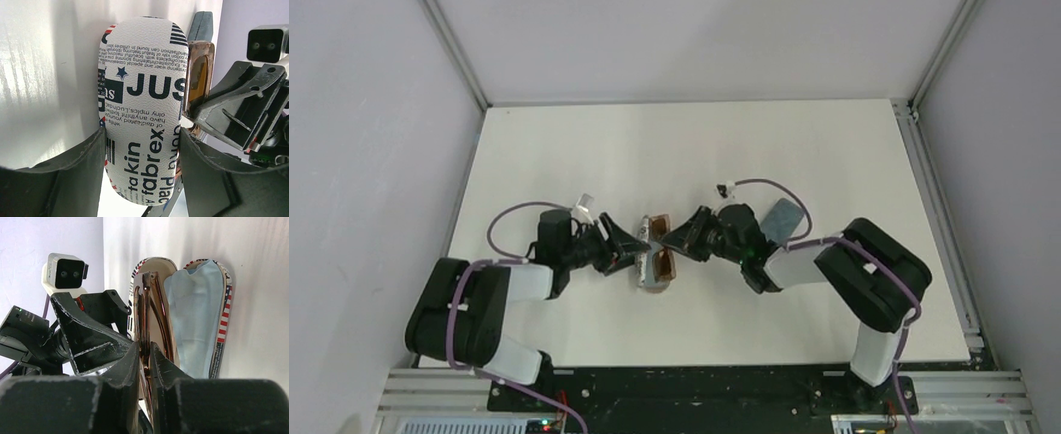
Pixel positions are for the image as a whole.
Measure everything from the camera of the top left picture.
How far from point <254, 29> is point <198, 69>? (in cm) 13.2 cm
I'm trying to tell which is farther from the camera, point <254, 29> or the sunglasses at pixel <198, 77>. point <254, 29>
the camera and point <29, 56> less than 25 cm apart? yep
What's the camera's distance to point <258, 69>? (in cm) 21.1 cm
Give me the range from the camera to point <277, 38>. (in cm) 20.8 cm
Checking: how far is point <147, 202> from my camera right now? (in cm) 15.5 cm
Please determine how far apart the sunglasses at pixel <198, 77> and point <116, 39> are. (in cm) 8.1 cm
